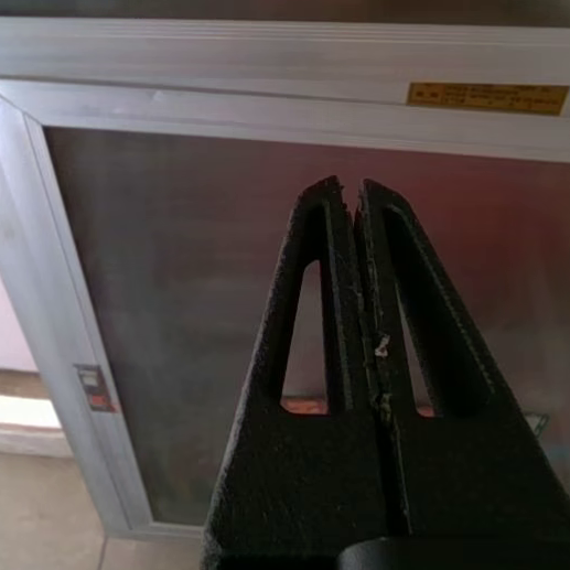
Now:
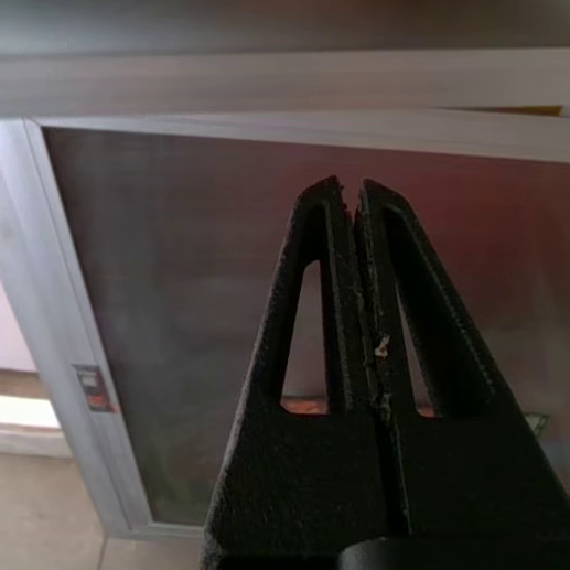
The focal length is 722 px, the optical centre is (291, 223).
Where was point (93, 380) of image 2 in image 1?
[94, 380]
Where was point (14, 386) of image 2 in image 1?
[16, 386]
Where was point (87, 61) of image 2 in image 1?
[89, 61]
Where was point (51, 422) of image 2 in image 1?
[52, 422]
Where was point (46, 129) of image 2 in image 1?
[48, 129]
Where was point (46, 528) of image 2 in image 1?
[47, 528]
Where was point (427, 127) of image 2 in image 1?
[427, 127]
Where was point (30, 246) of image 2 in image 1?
[31, 246]
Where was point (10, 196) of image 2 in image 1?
[11, 196]
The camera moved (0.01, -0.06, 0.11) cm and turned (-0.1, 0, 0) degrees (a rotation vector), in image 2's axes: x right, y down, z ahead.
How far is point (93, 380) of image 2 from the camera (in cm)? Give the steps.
Same point in image 1: (94, 380)
Lens distortion: small
Corrected for the turn = (94, 380) rotated by (0.1, 0, 0) degrees = (94, 379)
Disparity in x = 94 − 93 = 1 px, too small to triangulate
Depth by eye ≈ 68.0 cm
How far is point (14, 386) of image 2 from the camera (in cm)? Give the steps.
Same point in image 1: (16, 386)
Lens distortion: small
Corrected for the turn = (16, 386) rotated by (0.1, 0, 0) degrees = (16, 385)
Disparity in x = 16 − 14 = 2 px, too small to triangulate
Depth by eye ≈ 111.1 cm
